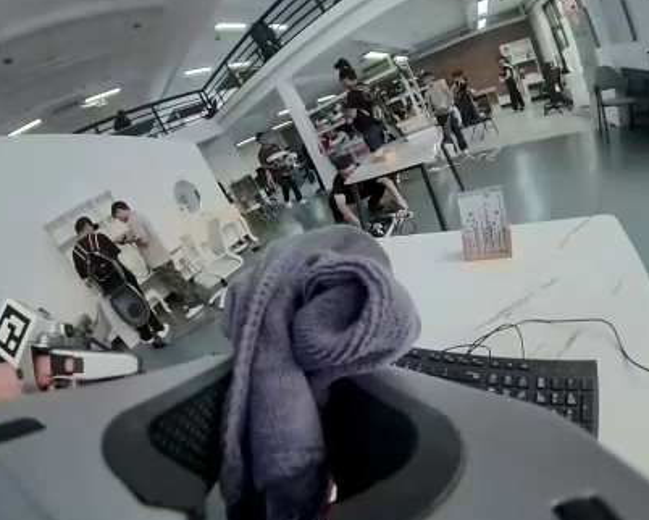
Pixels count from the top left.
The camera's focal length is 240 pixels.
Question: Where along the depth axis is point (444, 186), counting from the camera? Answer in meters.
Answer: 2.77

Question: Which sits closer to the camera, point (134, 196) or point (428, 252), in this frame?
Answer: point (428, 252)

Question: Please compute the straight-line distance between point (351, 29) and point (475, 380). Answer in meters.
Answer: 4.33

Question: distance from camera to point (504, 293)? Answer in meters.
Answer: 0.40

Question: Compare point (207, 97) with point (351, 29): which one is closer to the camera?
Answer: point (351, 29)

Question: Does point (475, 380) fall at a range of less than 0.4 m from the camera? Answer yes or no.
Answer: yes

